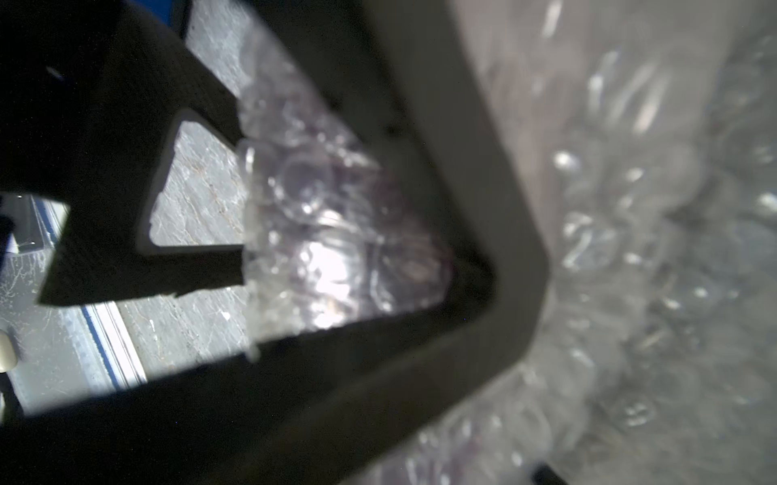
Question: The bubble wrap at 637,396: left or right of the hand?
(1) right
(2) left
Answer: (1)

